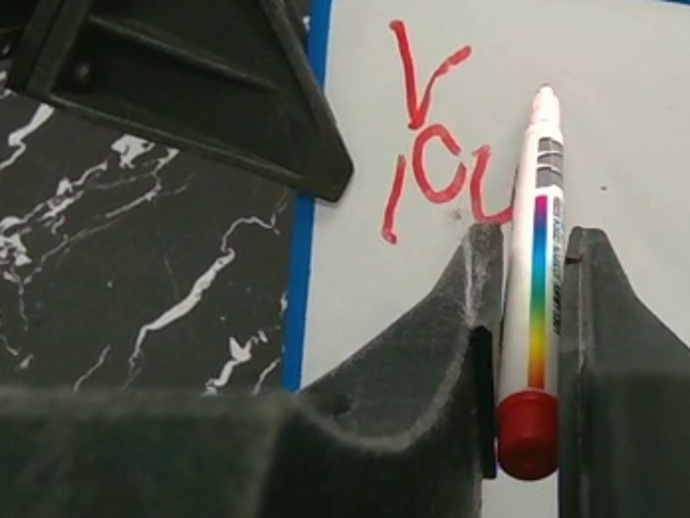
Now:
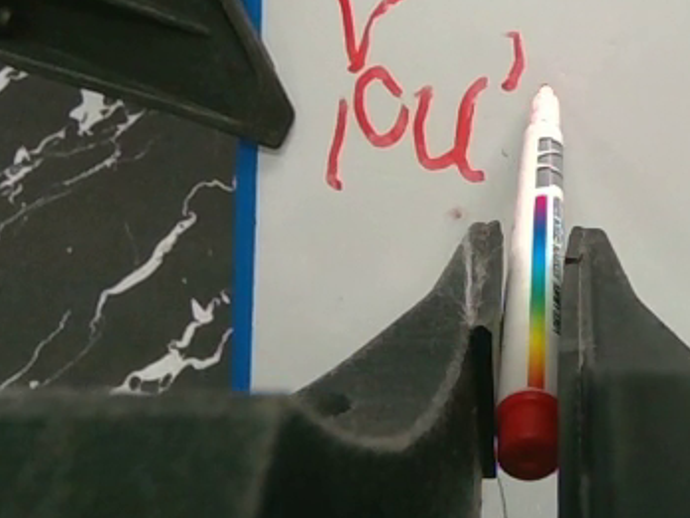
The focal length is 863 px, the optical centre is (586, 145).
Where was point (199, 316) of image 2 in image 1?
[236, 354]
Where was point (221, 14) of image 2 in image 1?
[288, 72]
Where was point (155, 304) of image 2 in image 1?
[194, 341]
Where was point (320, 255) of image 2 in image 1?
[372, 307]
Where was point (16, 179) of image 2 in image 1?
[59, 210]
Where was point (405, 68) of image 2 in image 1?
[461, 125]
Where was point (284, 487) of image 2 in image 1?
on the gripper
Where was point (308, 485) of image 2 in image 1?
on the gripper
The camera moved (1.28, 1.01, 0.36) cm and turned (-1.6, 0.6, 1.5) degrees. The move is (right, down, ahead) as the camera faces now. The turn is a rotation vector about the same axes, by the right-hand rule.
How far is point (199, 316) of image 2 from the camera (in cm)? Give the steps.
In image 1: (236, 354)
Lens distortion: small
Without the rotation = (236, 354) rotated by (1.6, -0.6, -1.5) degrees = (233, 339)
Shift in x = 233 - 199 = 34 px
Pixels from centre = 233 - 586 = -353 px
Depth = (focal length * move right - pixels from centre * move ahead) / shift = (863 * 1.28 - (-353) * 0.36) / 34 = (1104.64 - (-127.08)) / 34 = 1231.72 / 34 = 36.2 cm
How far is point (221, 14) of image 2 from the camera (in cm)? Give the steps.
In image 1: (288, 72)
Lens distortion: small
Without the rotation = (288, 72) rotated by (1.6, -0.6, -1.5) degrees = (275, 55)
Shift in x = 275 - 221 = 54 px
Pixels from centre = 275 - 586 = -311 px
Depth = (focal length * move right - pixels from centre * move ahead) / shift = (863 * 1.28 - (-311) * 0.36) / 54 = (1104.64 - (-111.96)) / 54 = 1216.6 / 54 = 22.5 cm
